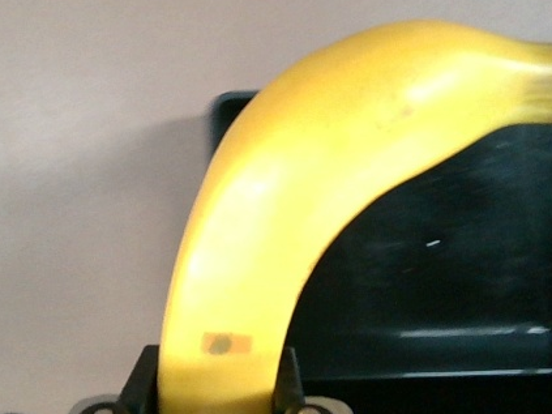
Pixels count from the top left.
**Question:** The banana at <311, 182> — depth?
**Answer:** 4.6 inches

**Question:** I want the one farther from the camera, pixel <268, 226> or pixel <386, 221>.
**Answer:** Pixel <386, 221>

**Question:** Is the gap between the camera and pixel <163, 153> smaller than 30 inches?
**Answer:** Yes

**Question:** For this image, determine the depth of the box at <506, 274>.
**Answer:** 16.2 inches

